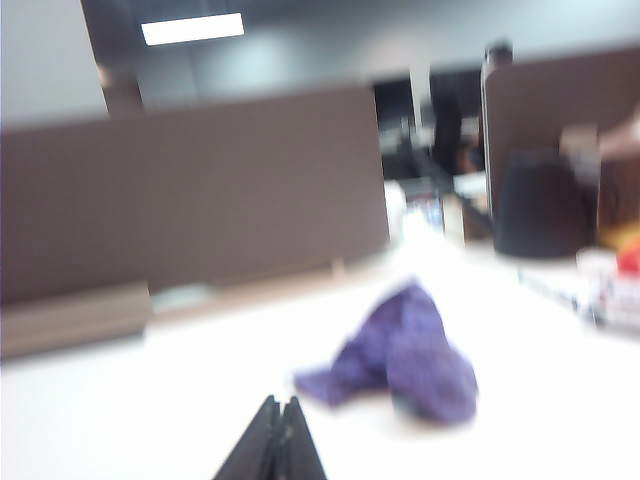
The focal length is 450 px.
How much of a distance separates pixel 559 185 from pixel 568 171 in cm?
2.7

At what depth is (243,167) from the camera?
0.750 metres

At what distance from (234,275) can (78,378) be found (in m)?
0.290

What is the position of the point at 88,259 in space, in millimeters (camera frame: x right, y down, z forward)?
(-381, 34, 735)

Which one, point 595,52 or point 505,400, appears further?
point 595,52

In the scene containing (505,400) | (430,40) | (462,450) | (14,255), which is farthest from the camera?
(430,40)

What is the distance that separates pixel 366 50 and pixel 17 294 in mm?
4181

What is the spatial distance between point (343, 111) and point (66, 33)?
210.0 centimetres

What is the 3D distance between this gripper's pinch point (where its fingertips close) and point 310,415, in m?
0.367

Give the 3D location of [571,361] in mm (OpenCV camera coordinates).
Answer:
(252, 126, 469)

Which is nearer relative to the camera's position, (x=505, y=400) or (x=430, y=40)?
(x=505, y=400)

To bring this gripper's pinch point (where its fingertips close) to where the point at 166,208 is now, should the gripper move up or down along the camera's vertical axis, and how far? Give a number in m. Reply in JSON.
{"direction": "up", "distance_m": 0.086}

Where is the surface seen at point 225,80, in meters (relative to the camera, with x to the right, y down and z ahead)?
(-0.982, -1.549, 4.472)

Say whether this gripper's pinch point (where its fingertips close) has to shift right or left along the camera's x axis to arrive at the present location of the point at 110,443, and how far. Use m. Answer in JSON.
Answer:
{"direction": "left", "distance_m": 0.197}

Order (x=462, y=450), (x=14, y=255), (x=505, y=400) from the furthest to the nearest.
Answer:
(x=14, y=255)
(x=505, y=400)
(x=462, y=450)

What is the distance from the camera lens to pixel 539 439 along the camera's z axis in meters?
0.369

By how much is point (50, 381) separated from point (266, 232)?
0.375 m

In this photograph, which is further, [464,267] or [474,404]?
[464,267]

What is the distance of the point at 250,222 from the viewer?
0.775 metres

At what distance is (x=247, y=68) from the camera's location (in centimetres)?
443.7

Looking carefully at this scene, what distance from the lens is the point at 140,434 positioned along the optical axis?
0.444 metres

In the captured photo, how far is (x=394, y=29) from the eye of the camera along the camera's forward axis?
4296 millimetres

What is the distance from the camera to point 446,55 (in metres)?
4.308

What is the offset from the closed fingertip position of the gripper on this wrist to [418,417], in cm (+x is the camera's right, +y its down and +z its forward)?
(9.3, 12.6, 31.9)

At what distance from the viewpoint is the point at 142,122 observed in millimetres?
702

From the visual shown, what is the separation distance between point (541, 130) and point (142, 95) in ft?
14.273

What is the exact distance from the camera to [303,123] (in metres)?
0.755
